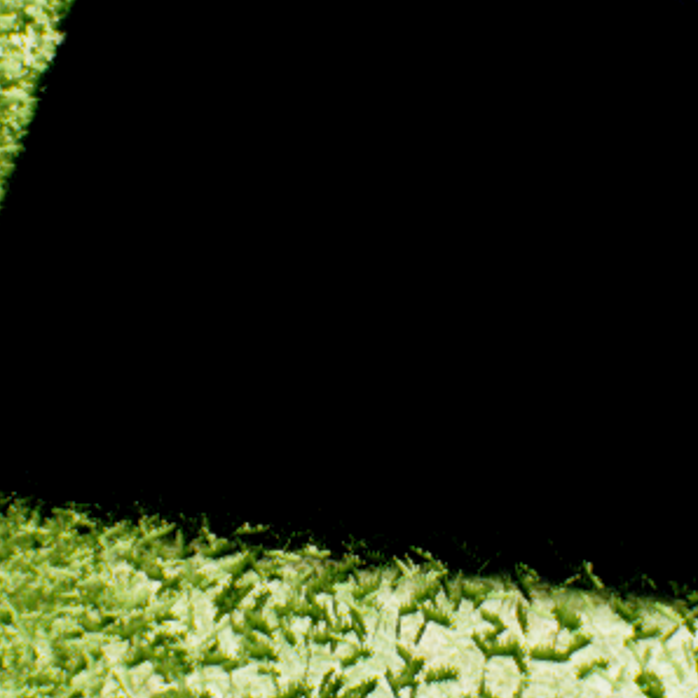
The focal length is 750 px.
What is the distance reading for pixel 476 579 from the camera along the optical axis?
260 centimetres

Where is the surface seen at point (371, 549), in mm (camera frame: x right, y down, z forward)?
(92, 679, 2659)

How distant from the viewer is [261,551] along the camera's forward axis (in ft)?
8.73

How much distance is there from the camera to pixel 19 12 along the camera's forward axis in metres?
5.52

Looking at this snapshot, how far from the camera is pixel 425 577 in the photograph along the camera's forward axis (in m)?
2.57

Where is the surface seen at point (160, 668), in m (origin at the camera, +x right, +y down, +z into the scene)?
(-0.56, 0.96, 2.42)

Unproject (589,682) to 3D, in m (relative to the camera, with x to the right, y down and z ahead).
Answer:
(0.76, 1.02, 2.37)

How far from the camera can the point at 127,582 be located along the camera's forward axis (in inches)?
101

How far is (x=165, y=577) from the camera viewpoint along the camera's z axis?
2.62 m

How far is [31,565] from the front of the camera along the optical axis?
104 inches

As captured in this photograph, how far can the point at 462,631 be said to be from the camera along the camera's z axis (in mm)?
2492

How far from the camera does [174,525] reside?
2724 mm
